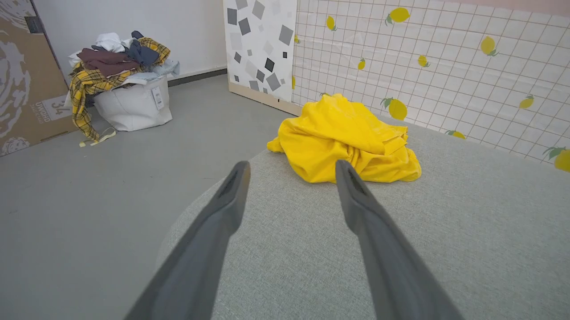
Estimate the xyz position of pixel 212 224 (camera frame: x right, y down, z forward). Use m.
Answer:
(-0.025, 0.025, 0.074)

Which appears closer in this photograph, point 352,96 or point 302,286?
point 302,286

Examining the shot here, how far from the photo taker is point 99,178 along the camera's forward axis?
83.9 centimetres

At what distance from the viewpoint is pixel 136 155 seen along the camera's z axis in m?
0.965

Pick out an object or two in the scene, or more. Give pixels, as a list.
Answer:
- cardboard box (22, 80)

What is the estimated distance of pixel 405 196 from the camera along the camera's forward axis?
0.286m

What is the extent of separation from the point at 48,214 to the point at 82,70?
0.627 metres

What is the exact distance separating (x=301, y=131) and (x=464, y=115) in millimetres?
839

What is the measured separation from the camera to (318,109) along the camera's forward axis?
34.3 cm

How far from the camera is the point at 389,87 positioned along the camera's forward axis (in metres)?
0.939

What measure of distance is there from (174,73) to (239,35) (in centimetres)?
44.8

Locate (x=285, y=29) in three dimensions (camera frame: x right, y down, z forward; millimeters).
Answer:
(8, -627, 1107)

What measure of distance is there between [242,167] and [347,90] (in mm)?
1048

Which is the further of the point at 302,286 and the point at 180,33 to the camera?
the point at 180,33

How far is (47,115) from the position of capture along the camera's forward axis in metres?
1.011

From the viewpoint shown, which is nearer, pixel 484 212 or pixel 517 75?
pixel 484 212

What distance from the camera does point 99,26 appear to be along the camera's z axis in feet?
3.923

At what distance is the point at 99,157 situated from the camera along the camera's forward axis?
0.951 m
